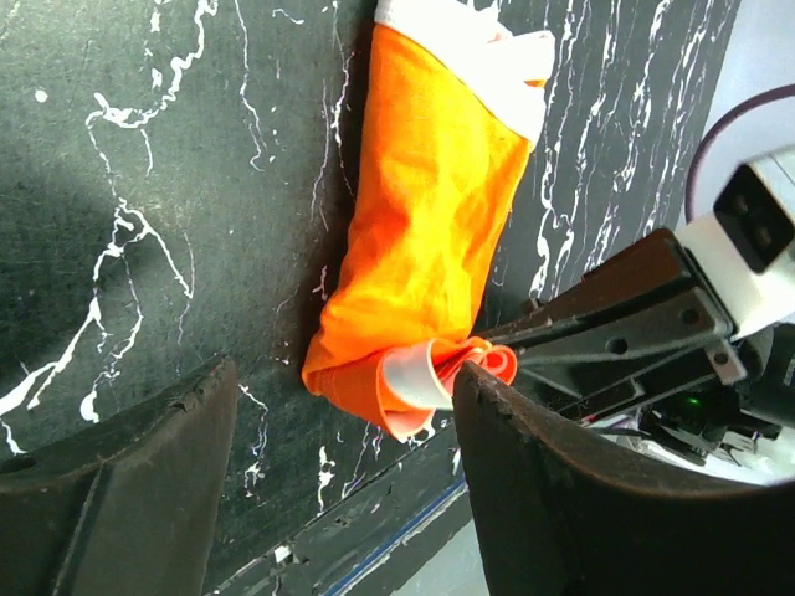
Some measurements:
- How far left/right must the TCP travel to sit in line with the garment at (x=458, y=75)? Use a full sentence.
- Centering the tool tip on the garment calls for a sideways translation of 4.4 cm to the right.
- How far should the end effector advance along its axis to be level with the garment? Use a full sentence.
- The garment lies ahead of the gripper tips, along the gripper axis, by 12.0 cm.
